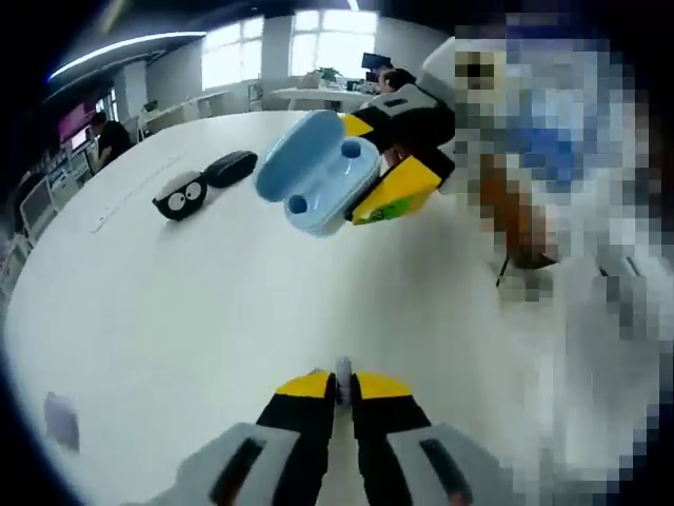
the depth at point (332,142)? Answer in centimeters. 8.4
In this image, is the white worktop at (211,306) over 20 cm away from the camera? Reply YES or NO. NO.
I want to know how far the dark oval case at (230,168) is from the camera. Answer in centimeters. 25.3
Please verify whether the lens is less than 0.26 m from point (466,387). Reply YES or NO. YES.
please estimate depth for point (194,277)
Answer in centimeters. 16.3
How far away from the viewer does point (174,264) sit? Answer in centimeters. 17.0
